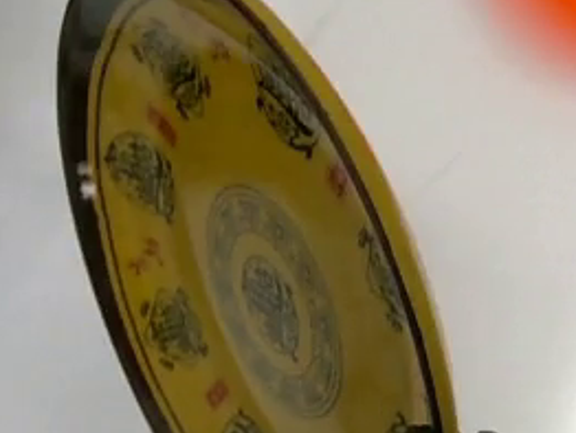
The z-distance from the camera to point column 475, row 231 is 38.0 centimeters.
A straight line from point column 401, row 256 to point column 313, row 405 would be 6.6 centimeters long.
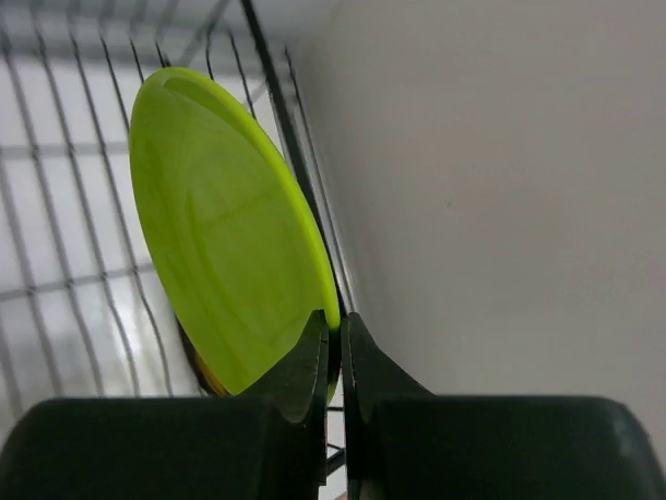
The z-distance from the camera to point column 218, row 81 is 47.8 centimeters.
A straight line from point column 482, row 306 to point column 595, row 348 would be 11.1 centimeters long.
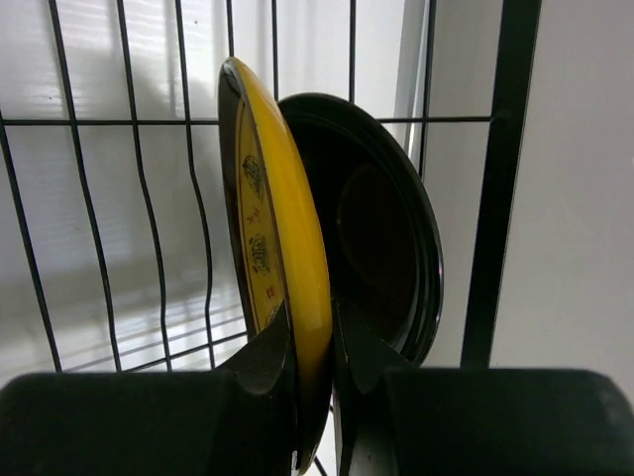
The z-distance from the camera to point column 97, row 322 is 21.3 centimeters.
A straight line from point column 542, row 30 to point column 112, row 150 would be 30.5 centimeters long.
